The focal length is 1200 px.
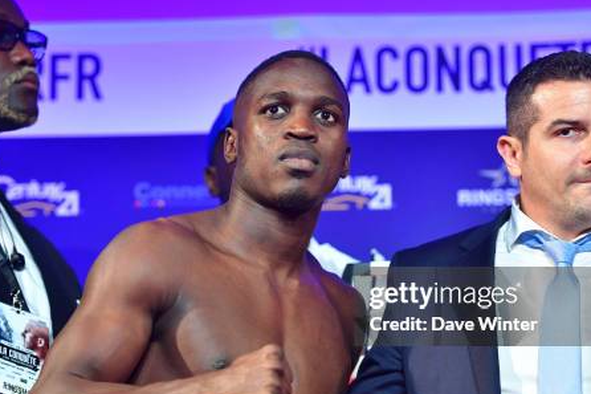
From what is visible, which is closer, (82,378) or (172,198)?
(82,378)

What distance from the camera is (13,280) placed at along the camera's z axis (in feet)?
9.79

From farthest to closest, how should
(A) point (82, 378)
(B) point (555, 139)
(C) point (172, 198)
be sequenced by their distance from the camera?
1. (C) point (172, 198)
2. (B) point (555, 139)
3. (A) point (82, 378)

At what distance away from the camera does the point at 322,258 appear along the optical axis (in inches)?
153

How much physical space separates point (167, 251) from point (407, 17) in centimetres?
183

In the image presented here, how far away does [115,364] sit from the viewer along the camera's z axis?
7.49ft

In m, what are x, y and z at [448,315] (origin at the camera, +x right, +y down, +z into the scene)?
(0.34, 0.26, 2.66)

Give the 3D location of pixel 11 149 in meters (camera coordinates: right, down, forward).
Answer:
(-0.94, -0.16, 3.97)

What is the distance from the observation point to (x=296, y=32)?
400 centimetres

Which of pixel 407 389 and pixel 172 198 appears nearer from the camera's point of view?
pixel 407 389

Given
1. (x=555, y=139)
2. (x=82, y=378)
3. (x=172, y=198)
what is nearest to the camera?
(x=82, y=378)

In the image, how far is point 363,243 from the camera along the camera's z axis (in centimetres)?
391

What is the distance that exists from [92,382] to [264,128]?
0.69 meters

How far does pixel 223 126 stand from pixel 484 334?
149 cm

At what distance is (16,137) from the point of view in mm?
3979

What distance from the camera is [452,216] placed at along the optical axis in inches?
154

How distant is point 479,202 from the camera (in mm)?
3891

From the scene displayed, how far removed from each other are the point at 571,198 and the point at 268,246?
693mm

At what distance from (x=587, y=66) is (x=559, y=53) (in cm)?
11

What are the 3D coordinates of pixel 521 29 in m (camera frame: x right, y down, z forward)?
(0.75, -0.55, 3.97)

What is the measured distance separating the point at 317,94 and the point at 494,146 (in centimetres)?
139

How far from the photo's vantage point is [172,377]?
7.82 ft
